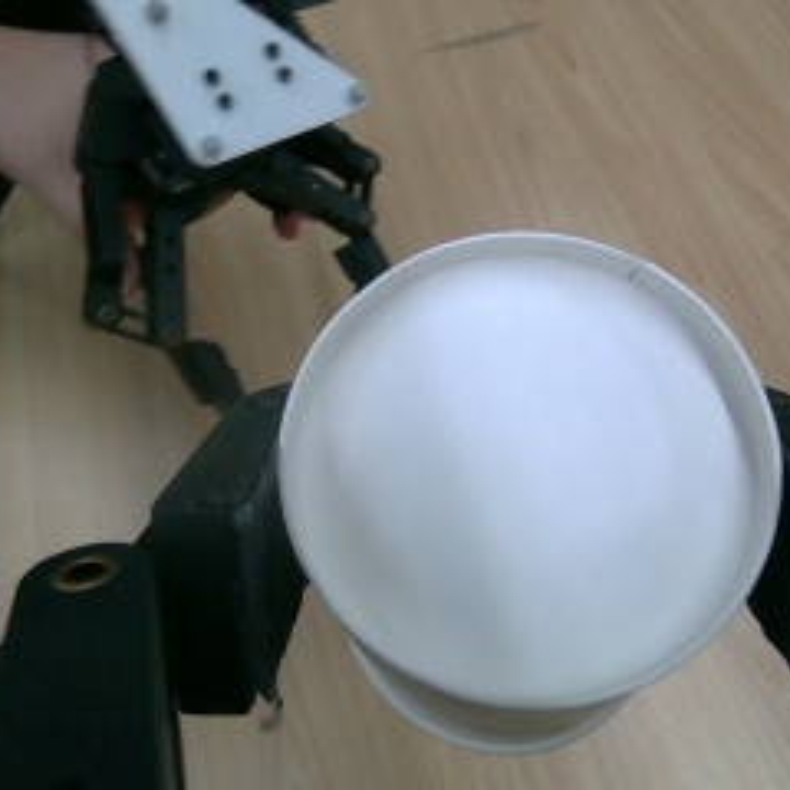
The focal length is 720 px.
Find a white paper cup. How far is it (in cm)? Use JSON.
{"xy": [531, 462], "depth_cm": 7.9}
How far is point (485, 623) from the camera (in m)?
0.073
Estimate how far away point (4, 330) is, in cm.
41.6
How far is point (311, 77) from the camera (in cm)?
22.8
